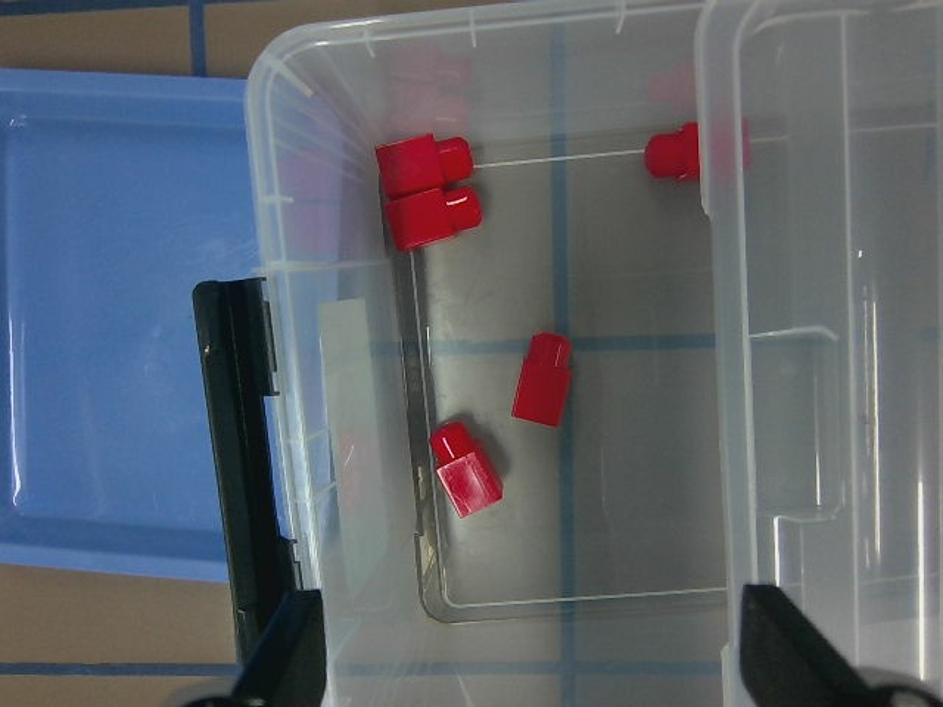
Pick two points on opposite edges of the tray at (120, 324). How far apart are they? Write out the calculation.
Physical size: about 33.5 cm
Edge pixels: (128, 75), (128, 573)
Size in the image = 573 - 75 = 498 px
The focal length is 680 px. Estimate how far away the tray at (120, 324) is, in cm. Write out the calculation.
Depth = focal length * physical size / size in the image = 680 * 33.5 / 498 = 45.7 cm
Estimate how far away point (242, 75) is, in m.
0.456
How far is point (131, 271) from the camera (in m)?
0.473
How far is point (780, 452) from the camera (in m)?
0.467
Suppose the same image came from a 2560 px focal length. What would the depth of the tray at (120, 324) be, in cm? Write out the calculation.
Depth = focal length * physical size / size in the image = 2560 * 33.5 / 498 = 172.2 cm
